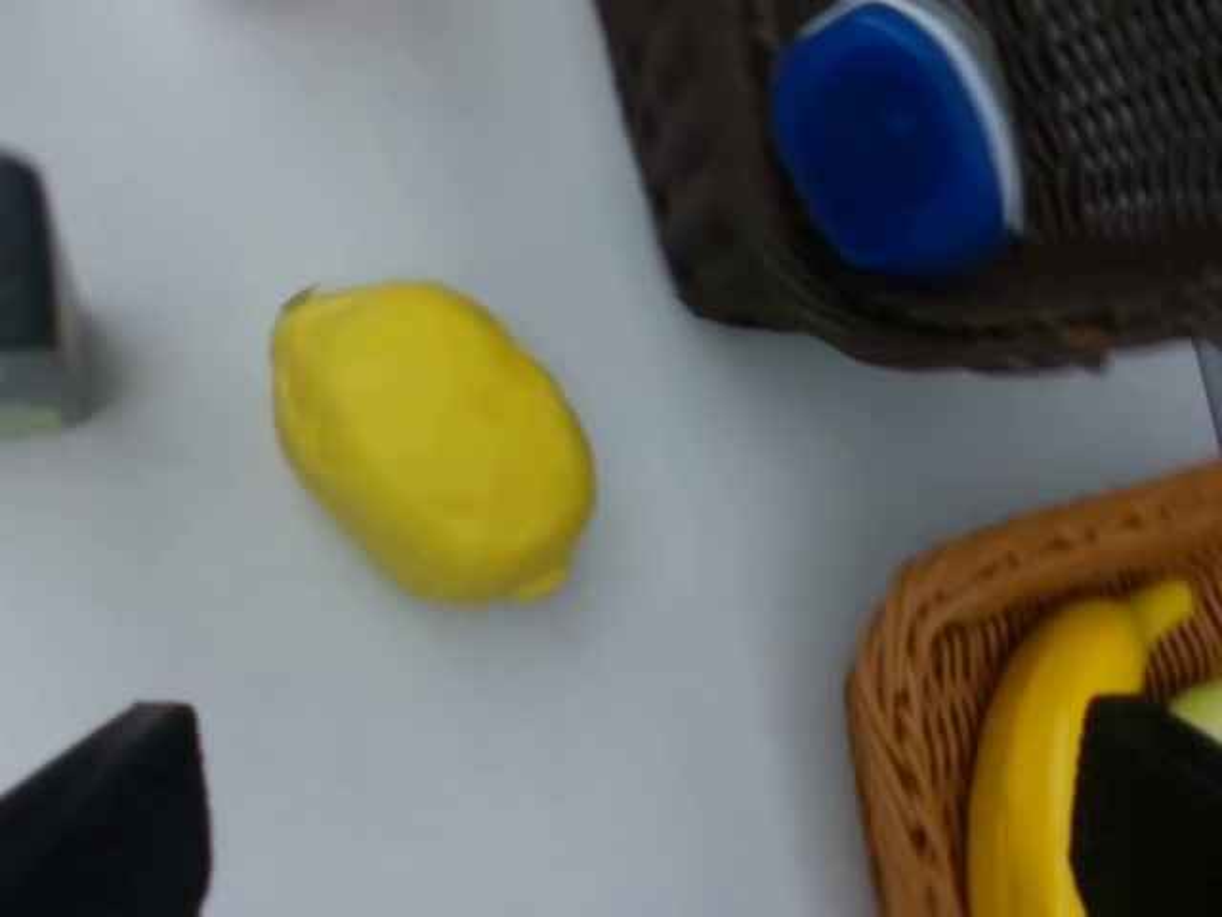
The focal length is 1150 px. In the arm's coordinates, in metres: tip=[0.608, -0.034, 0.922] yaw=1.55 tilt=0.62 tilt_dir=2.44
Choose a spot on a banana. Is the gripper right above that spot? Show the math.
Banana: at (1093, 650)
Spot straight below the gripper: (320, 636)
Gap right in the picture: about 0.196 m
Gap up in the picture: about -0.005 m
Picture right, in the arm's axes = (cos(yaw), sin(yaw)) = (cos(1.55), sin(1.55)) = (0.021, 1.000)
Picture up, in the arm's axes = (-sin(yaw), cos(yaw)) = (-1.000, 0.021)
Move = gap right * picture right + gap up * picture up = 0.196 * (0.021, 1.000) + (-0.005) * (-1.000, 0.021) = (0.009, 0.196) m
New position = tip + move = (0.608, -0.034) + (0.009, 0.196) = (0.617, 0.162) m
Distance to move = sqrt(0.009^2 + 0.196^2) = 0.196 m
Lined up (within 0.02 m)? 0.196 >= 0.02, so no
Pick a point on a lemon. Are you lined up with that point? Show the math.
Lemon: at (434, 438)
Spot straight below the gripper: (320, 636)
Gap right in the picture: about 0.013 m
Gap up in the picture: about 0.046 m
Picture right, in the arm's axes = (cos(yaw), sin(yaw)) = (cos(1.55), sin(1.55)) = (0.021, 1.000)
Picture up, in the arm's axes = (-sin(yaw), cos(yaw)) = (-1.000, 0.021)
Move = gap right * picture right + gap up * picture up = 0.013 * (0.021, 1.000) + 0.046 * (-1.000, 0.021) = (-0.046, 0.014) m
New position = tip + move = (0.608, -0.034) + (-0.046, 0.014) = (0.562, -0.020) m
Distance to move = sqrt((-0.046)^2 + 0.014^2) = 0.048 m
Lined up (within 0.02 m)? 0.048 >= 0.02, so no
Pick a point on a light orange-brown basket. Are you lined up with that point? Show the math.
Light orange-brown basket: at (961, 606)
Spot straight below the gripper: (320, 636)
Gap right in the picture: about 0.149 m
Gap up in the picture: about 0.008 m
Picture right, in the arm's axes = (cos(yaw), sin(yaw)) = (cos(1.55), sin(1.55)) = (0.021, 1.000)
Picture up, in the arm's axes = (-sin(yaw), cos(yaw)) = (-1.000, 0.021)
Move = gap right * picture right + gap up * picture up = 0.149 * (0.021, 1.000) + 0.008 * (-1.000, 0.021) = (-0.005, 0.149) m
New position = tip + move = (0.608, -0.034) + (-0.005, 0.149) = (0.603, 0.115) m
Distance to move = sqrt((-0.005)^2 + 0.149^2) = 0.149 m
Lined up (within 0.02 m)? 0.149 >= 0.02, so no
